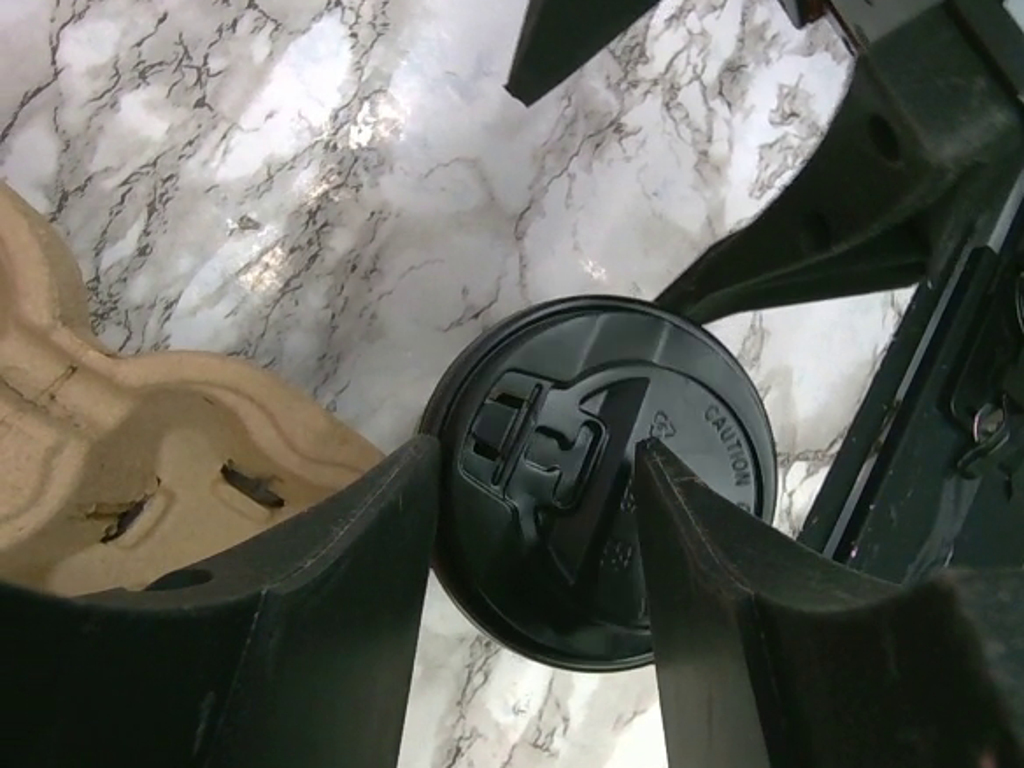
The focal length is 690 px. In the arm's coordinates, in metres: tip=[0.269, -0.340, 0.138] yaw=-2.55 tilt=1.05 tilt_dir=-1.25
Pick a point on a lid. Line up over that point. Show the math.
Lid: at (702, 414)
Spot straight below the gripper: (533, 454)
Error right in the picture ≈ 0.041 m
Error up in the picture ≈ 0.009 m
Picture right, in the arm's axes = (cos(yaw), sin(yaw)) = (cos(-2.55), sin(-2.55)) = (-0.830, -0.558)
Picture up, in the arm's axes = (-sin(yaw), cos(yaw)) = (0.558, -0.830)
Move = error right × picture right + error up × picture up = 0.041 × (-0.830, -0.558) + 0.009 × (0.558, -0.830) = (-0.029, -0.030) m
Goal = tip + move = (0.269, -0.340) + (-0.029, -0.030) = (0.240, -0.370) m
Distance to move = √((-0.029)² + (-0.030)²) = 0.042 m
Lined up before moving (within 0.02 m)? 0.042 ≥ 0.02, so no
